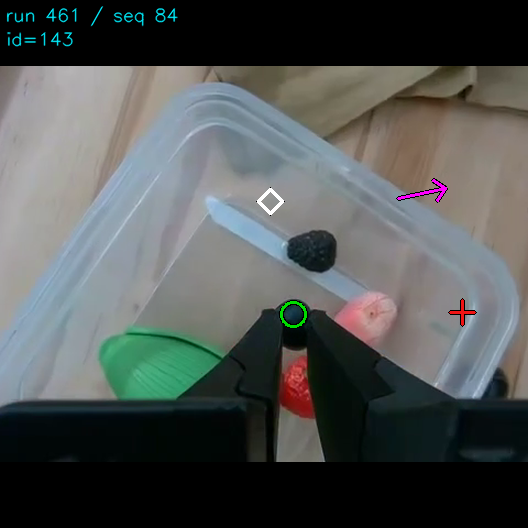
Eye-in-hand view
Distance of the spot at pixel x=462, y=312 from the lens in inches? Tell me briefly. Approximately 8.6 inches.
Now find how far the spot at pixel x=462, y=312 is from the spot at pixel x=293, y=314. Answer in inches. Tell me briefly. Roughly 6.3 inches.
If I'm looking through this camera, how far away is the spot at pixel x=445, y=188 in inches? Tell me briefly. Maybe 8.8 inches.
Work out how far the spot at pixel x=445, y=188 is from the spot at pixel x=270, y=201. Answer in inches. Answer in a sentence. My estimate is 4.4 inches.
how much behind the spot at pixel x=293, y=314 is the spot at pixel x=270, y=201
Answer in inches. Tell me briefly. 4.2 inches.
